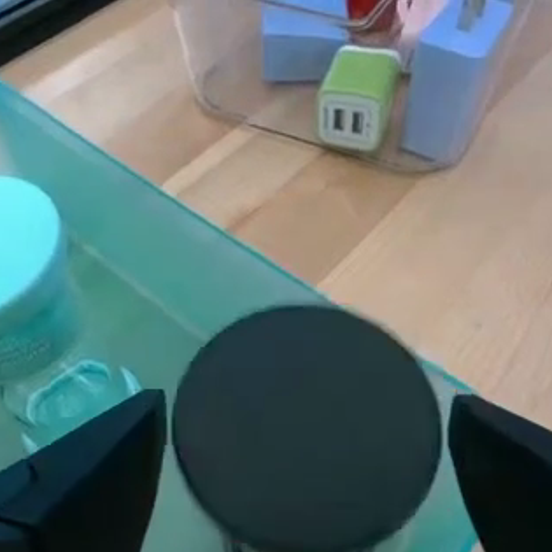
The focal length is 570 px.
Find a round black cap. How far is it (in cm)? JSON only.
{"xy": [307, 419], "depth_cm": 9.2}
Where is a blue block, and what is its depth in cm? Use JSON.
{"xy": [454, 65], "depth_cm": 23.0}
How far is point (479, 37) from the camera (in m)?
0.23
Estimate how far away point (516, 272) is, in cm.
23.9
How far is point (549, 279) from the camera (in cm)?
23.6
